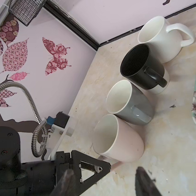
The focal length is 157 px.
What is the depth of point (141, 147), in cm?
35.1
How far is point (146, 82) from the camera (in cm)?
36.5
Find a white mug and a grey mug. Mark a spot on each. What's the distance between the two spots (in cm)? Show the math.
White mug: at (160, 36), depth ≈ 37.6 cm
Grey mug: at (130, 101), depth ≈ 32.3 cm
Offset in the image plane ≈ 16.2 cm
Depth offset = 37.6 − 32.3 = 5.3 cm
Distance = √(offset in the image plane² + depth offset²) = √(16.2² + 5.3²) = 17.0 cm
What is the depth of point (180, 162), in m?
0.288
